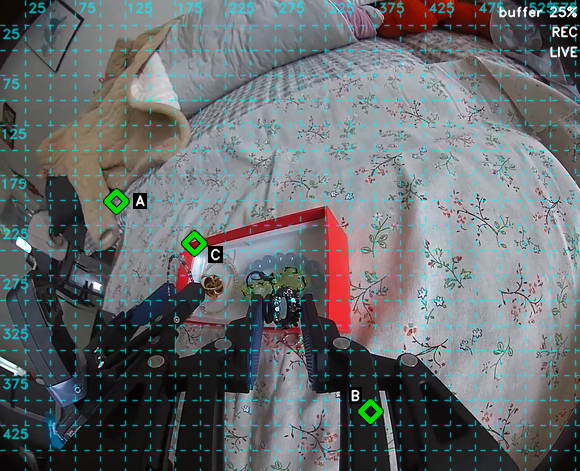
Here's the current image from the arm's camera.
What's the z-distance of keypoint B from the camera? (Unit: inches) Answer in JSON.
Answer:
{"estimate_in": 1.8}
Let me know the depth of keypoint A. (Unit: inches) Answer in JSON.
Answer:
{"estimate_in": 31.2}
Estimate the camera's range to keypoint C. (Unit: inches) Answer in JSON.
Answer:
{"estimate_in": 9.8}
